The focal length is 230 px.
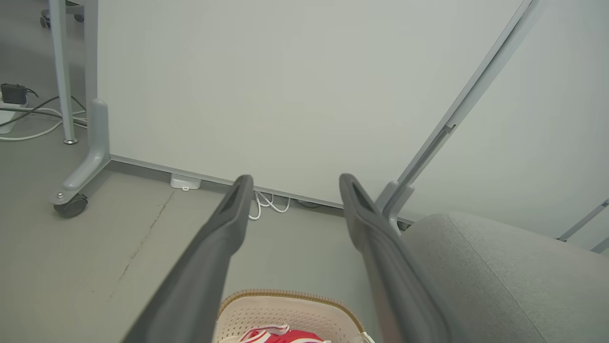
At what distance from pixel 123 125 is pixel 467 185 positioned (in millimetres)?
1209

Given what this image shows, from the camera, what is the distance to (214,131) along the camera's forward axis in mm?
674

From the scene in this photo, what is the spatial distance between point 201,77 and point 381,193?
0.722 m

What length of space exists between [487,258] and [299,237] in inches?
20.20

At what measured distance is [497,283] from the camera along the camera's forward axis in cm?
42.2

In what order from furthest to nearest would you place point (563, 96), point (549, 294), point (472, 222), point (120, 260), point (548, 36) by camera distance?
point (563, 96) > point (548, 36) > point (472, 222) > point (120, 260) > point (549, 294)

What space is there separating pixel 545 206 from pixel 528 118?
58.0 centimetres

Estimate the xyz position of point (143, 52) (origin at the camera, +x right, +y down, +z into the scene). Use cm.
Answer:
(-38.5, -26.8, 54.1)

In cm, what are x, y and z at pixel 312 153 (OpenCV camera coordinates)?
(2.8, -3.7, 75.5)

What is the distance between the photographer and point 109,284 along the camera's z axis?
47.5 cm

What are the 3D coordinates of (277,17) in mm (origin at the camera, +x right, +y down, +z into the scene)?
(-64, -344, 539)

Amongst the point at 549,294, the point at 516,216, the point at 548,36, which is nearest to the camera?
the point at 549,294

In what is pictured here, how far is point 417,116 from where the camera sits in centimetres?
72.9

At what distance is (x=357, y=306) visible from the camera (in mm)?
654

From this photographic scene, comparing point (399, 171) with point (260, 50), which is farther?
point (399, 171)

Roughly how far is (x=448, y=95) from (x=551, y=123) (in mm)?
453

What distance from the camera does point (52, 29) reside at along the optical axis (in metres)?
0.590

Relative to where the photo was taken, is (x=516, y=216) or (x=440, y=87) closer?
(x=440, y=87)

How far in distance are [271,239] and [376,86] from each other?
22.12 inches

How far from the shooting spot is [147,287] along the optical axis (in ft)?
1.632

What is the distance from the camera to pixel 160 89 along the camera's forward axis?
591mm

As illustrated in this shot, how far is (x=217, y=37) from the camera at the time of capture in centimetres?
54.6

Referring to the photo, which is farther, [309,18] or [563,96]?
[563,96]
